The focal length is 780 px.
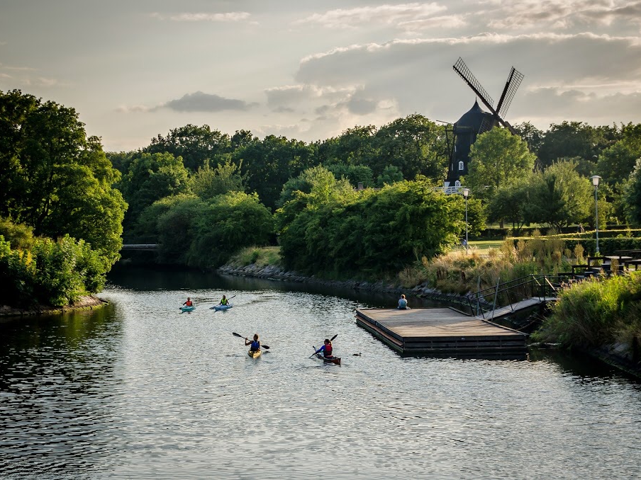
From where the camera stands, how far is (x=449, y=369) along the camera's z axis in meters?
33.8

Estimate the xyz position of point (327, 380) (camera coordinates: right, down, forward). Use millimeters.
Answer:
(307, 5785, 32155)

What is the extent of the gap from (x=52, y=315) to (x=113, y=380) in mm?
25659

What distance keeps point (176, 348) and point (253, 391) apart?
457 inches

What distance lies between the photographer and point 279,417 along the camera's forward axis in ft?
86.8

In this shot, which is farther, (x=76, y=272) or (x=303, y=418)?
(x=76, y=272)

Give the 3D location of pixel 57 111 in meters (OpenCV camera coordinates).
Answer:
(-23.88, -11.67, 71.09)

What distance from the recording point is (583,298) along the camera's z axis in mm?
37327

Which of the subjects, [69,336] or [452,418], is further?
[69,336]

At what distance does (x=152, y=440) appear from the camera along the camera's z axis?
2410cm

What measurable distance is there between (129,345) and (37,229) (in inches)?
1365

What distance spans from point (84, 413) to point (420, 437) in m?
11.9

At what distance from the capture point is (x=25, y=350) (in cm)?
4066

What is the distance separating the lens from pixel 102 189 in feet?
237

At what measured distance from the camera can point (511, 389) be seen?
97.2 ft

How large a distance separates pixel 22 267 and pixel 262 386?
1231 inches

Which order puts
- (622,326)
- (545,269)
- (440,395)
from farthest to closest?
(545,269) → (622,326) → (440,395)

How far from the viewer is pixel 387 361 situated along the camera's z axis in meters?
35.9

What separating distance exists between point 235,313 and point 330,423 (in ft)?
105

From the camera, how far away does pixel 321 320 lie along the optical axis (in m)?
52.0

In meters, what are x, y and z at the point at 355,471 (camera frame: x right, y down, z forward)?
(0.93, 6.18, 20.82)

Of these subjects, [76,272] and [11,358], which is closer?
[11,358]

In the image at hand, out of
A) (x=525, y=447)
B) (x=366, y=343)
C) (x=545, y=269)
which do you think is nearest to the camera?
(x=525, y=447)
